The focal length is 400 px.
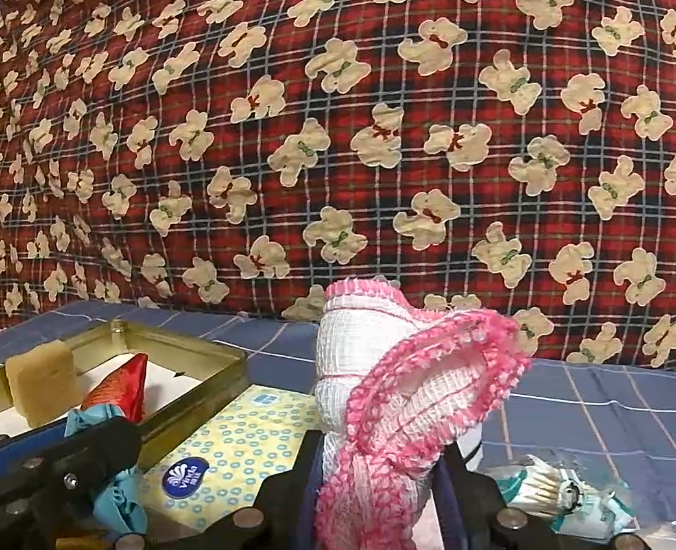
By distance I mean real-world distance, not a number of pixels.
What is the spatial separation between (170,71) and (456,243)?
0.455 m

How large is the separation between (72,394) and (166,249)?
0.296m

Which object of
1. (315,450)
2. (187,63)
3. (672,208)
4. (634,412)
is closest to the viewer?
(315,450)

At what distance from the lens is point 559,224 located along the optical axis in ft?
1.377

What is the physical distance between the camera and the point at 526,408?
33.1cm

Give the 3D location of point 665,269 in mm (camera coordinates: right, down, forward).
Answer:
(406, -25, 378)

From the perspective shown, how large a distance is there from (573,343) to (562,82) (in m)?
0.327

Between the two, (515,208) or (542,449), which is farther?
(515,208)

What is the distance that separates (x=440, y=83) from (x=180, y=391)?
419mm

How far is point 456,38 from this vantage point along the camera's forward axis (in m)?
0.384

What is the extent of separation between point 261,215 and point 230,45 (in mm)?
242

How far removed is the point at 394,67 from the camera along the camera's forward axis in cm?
41.1

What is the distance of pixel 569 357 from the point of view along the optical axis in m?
0.443

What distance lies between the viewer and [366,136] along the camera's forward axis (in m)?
0.442

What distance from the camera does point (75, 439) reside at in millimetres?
101

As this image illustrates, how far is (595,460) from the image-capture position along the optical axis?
24.4 centimetres

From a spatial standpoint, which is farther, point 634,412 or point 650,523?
point 634,412

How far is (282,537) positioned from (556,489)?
181mm

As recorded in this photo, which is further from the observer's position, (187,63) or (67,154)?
(67,154)

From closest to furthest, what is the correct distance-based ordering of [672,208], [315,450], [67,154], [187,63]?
[315,450] → [672,208] → [187,63] → [67,154]

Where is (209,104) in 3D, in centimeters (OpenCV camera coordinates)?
(-17.3, -23.2, 48.1)

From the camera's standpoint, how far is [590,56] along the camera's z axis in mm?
357

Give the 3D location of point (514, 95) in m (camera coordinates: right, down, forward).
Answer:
(0.194, -0.215, 0.395)
